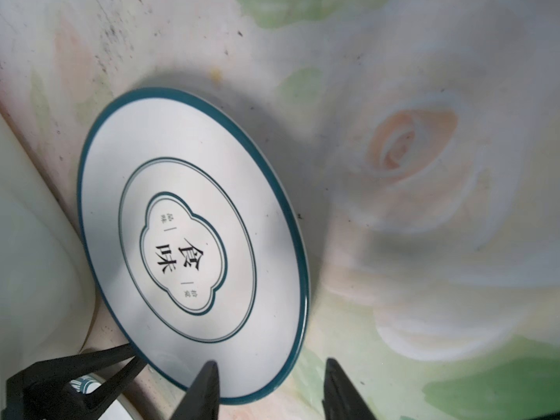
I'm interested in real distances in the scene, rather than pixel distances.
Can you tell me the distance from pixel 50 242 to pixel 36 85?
0.381 ft

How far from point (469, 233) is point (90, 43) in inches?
9.09

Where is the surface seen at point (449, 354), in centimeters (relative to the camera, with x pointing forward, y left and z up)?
(11.5, -7.2, -5.8)

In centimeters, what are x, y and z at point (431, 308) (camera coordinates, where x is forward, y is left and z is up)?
(11.4, -6.4, -4.0)

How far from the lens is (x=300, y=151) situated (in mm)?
124

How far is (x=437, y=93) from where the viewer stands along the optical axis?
0.099 m

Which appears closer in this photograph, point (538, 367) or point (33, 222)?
point (538, 367)

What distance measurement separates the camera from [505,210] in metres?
0.097

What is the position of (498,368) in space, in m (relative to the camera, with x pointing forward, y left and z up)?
(0.108, -0.088, -0.060)

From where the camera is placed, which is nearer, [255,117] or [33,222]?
[255,117]

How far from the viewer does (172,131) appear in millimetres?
148

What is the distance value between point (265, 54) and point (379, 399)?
0.547ft

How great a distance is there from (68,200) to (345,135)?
0.240m

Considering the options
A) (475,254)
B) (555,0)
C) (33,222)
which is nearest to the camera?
(555,0)

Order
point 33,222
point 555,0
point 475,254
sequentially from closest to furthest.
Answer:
point 555,0, point 475,254, point 33,222

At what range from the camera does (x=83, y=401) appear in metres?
0.169

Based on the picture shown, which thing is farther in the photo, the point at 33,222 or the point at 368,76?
the point at 33,222

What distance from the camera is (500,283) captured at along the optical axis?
102 mm

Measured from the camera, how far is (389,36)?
101 mm

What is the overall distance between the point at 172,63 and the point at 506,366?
20.3cm

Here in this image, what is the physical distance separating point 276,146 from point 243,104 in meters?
0.026

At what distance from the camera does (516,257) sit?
3.88 inches

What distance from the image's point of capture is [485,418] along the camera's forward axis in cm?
11.4
